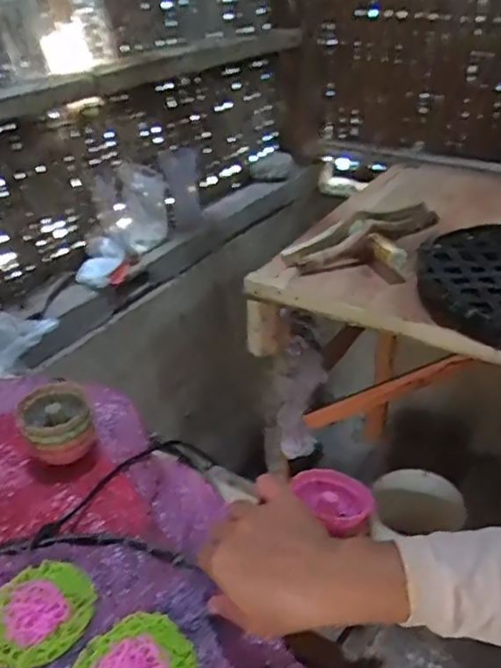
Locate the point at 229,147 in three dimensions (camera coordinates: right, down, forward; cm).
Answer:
(-5.0, -46.4, 160.5)

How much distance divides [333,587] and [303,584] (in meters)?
0.02

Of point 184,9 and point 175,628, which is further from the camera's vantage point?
point 184,9

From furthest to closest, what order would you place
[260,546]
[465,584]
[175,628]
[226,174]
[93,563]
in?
1. [226,174]
2. [93,563]
3. [175,628]
4. [260,546]
5. [465,584]

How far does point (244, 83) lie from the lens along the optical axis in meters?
1.56

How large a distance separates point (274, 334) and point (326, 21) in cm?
87.6

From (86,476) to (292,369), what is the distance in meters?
0.67

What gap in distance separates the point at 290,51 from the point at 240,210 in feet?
1.37

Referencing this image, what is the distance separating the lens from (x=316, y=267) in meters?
1.05

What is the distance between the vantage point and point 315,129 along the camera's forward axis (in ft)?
5.94

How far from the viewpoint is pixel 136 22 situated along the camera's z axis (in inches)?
50.18

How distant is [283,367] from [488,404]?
102.8 cm

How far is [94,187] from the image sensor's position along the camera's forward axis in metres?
1.27

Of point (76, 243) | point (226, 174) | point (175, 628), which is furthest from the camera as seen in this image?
point (226, 174)

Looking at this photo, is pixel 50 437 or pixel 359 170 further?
pixel 359 170

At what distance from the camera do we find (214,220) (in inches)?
60.14

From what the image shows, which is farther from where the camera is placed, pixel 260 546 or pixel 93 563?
pixel 93 563

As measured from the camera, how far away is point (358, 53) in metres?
1.60

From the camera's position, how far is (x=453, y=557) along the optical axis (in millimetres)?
339

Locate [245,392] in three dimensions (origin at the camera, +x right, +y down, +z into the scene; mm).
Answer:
(-12, 153, 1606)

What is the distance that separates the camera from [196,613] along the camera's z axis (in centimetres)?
43.4

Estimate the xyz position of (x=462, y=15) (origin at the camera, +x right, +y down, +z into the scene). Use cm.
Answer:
(45.3, -67.2, 134.9)

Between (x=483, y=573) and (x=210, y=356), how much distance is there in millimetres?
1247
